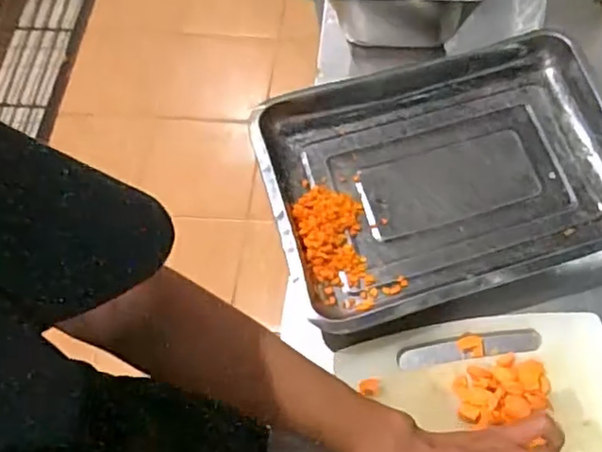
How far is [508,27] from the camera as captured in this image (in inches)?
24.97

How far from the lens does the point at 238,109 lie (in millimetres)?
1729

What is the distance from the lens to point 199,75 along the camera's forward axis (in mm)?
1778

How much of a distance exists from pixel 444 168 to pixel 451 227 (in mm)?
69

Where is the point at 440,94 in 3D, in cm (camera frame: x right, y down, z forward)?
(14.7, -13.5, 63.2)

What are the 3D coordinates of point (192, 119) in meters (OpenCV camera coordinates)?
(-0.275, -0.281, 1.775)

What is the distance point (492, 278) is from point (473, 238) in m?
0.067

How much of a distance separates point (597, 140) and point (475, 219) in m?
0.152

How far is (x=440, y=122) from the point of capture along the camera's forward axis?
0.631m

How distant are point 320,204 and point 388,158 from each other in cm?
8.9

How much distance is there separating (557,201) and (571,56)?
0.158m

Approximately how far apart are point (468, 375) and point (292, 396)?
16.2 centimetres

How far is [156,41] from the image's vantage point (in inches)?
72.49

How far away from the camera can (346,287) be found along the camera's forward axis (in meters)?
0.563

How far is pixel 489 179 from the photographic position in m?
0.598

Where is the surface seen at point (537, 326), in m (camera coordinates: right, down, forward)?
(0.212, 0.090, 0.513)

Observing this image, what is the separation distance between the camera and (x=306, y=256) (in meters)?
0.571

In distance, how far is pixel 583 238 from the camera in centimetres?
53.8
